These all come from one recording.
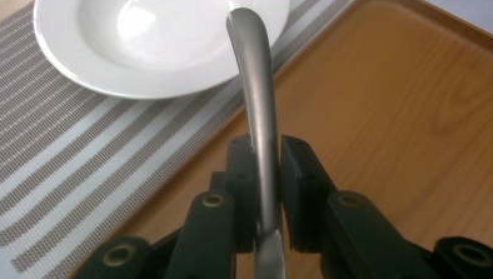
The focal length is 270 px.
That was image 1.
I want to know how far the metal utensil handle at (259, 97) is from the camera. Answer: 9.9 centimeters
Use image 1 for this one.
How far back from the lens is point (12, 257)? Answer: 17.4 centimeters
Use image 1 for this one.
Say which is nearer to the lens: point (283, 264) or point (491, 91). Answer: point (283, 264)
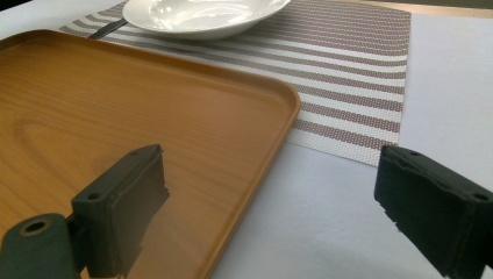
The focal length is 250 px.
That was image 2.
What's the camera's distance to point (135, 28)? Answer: 34.6 centimeters
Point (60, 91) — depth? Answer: 23.8 centimeters
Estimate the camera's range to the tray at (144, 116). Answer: 20.4 centimeters
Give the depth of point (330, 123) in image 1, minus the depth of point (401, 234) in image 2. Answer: 8.2 centimeters
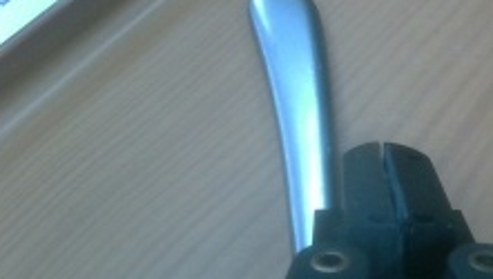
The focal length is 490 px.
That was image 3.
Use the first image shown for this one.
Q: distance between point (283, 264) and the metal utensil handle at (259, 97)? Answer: 5.8 centimeters
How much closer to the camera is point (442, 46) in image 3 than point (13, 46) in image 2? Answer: 19.1 centimeters
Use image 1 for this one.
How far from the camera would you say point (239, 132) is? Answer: 20.7 centimeters
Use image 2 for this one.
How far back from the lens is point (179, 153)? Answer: 17.4 centimeters
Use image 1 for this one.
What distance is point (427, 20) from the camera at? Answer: 25.7 centimeters
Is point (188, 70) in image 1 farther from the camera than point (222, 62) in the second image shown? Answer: no
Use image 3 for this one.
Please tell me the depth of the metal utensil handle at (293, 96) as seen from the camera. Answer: 12.2 centimeters
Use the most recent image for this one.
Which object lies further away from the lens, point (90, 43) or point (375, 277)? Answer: point (90, 43)
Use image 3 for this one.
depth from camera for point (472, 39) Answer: 12.4 centimeters
